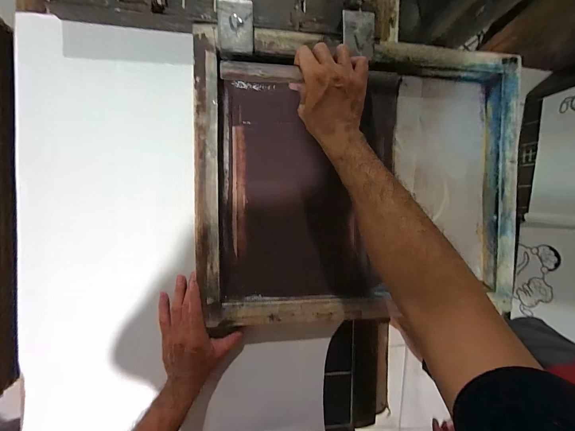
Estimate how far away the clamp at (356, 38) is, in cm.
44.1
